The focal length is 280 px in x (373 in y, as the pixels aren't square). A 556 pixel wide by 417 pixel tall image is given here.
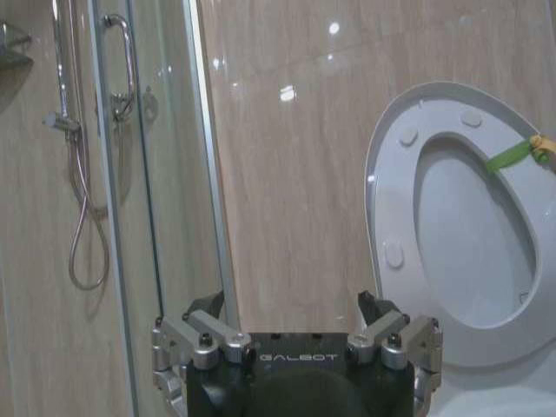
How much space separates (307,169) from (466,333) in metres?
0.54

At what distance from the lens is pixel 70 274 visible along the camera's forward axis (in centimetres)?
100.6

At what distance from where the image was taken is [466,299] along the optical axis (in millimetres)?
569

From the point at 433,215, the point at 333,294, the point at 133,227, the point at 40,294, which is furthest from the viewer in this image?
the point at 40,294

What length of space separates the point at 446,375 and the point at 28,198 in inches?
54.73

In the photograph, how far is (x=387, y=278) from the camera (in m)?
0.53

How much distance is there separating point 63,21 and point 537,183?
1.43 meters

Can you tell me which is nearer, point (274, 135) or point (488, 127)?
point (488, 127)

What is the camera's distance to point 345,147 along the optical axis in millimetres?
896

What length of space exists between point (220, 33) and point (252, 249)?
569mm

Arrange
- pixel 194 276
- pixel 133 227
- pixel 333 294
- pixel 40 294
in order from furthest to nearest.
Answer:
pixel 40 294
pixel 333 294
pixel 194 276
pixel 133 227

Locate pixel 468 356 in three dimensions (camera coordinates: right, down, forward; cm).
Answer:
(33.6, 19.1, 48.9)

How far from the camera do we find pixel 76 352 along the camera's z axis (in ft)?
3.28

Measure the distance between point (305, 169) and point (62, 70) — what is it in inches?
35.15

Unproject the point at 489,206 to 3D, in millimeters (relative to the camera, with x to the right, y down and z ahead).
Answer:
(447, -8, 587)

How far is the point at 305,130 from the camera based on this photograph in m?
0.91

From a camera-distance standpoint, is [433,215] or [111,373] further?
[111,373]

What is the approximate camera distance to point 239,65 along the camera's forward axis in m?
0.96

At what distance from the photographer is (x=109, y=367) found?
3.196 ft

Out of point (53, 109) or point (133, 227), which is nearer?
point (133, 227)

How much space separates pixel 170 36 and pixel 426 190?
2.569 feet

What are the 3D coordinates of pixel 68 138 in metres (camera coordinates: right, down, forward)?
(-0.745, -0.195, 1.005)

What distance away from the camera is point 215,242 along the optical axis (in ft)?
2.94
